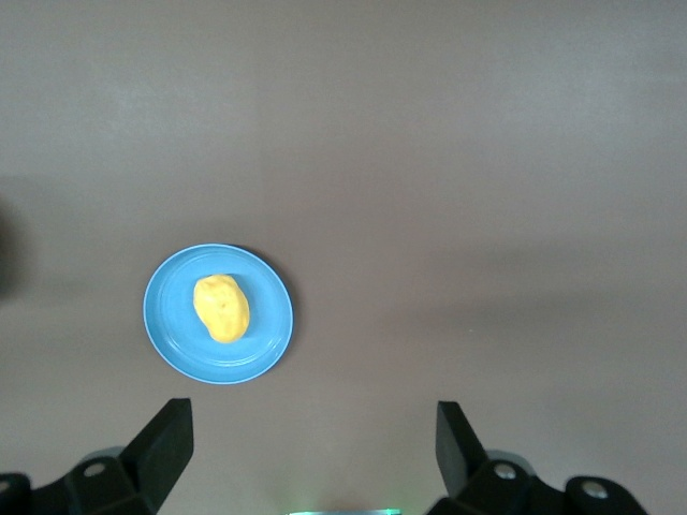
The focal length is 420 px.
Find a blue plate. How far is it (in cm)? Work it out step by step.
Position in the image: (179, 337)
Edge pixels: (143, 313), (292, 313)
Apparent span = 292 − 143 = 149 px
Real span ≈ 19.9 cm
Depth = focal length × real span ÷ apparent span = 420 × 19.9 ÷ 149 = 56.1 cm
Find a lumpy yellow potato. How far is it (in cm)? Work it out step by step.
Position in the image: (220, 303)
Edge pixels: (203, 278), (241, 336)
Apparent span = √((241 − 203)² + (336 − 278)²) = 69 px
Real span ≈ 8.7 cm
Depth = focal length × real span ÷ apparent span = 420 × 8.7 ÷ 69 = 53.0 cm
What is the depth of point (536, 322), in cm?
57.6
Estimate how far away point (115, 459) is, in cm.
11.1
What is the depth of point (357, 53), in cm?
50.1
